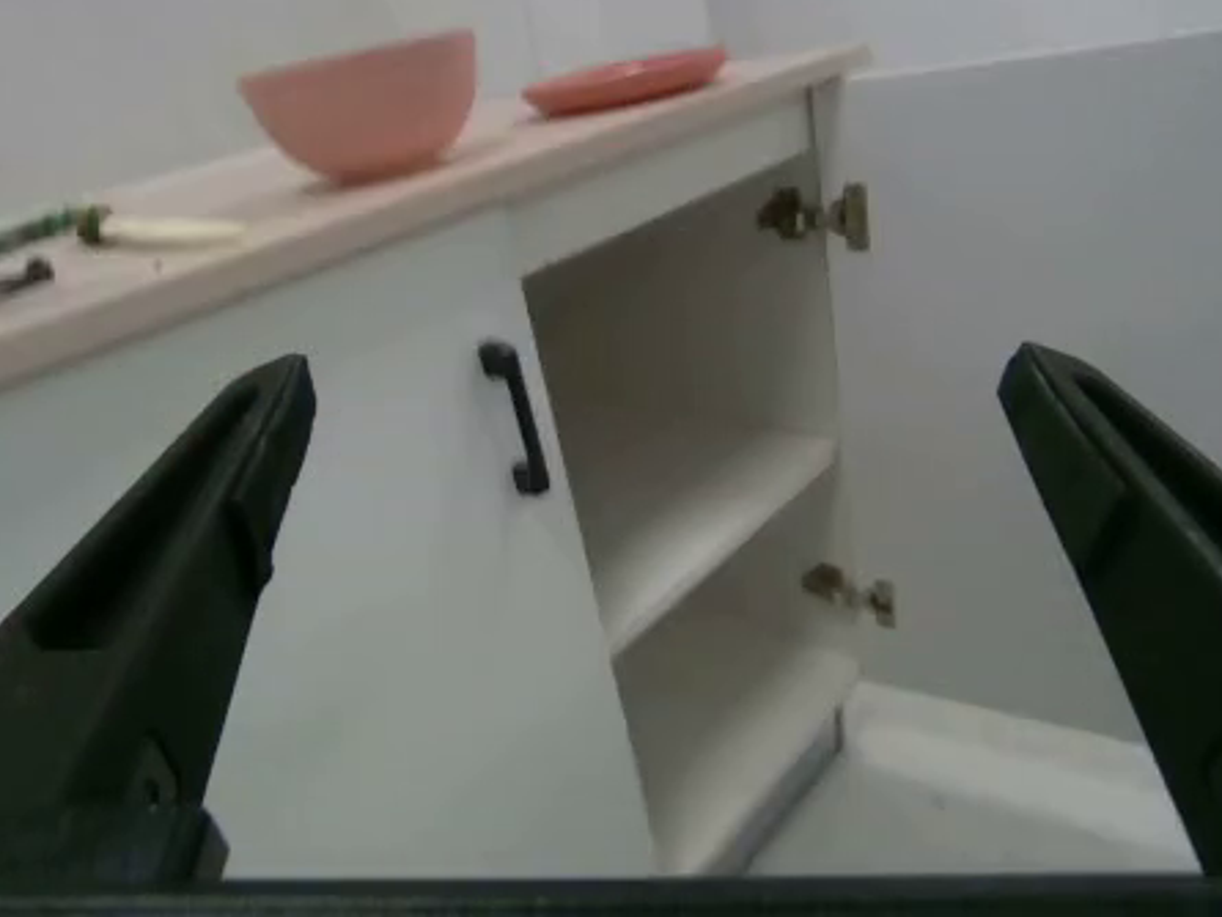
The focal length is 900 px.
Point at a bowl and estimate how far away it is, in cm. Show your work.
Pixel: (363, 111)
Edges: (269, 135), (473, 92)
Apparent size = √((473 - 269)² + (135 - 92)²) = 208 px
Real size ≈ 12.8 cm
Distance = focal length · real size / apparent size = 900 · 12.8 / 208 = 55.4 cm
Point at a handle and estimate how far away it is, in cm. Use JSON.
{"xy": [503, 369], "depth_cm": 54.5}
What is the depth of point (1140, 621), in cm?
9.9
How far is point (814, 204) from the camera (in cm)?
81.7
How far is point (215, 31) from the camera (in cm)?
98.8
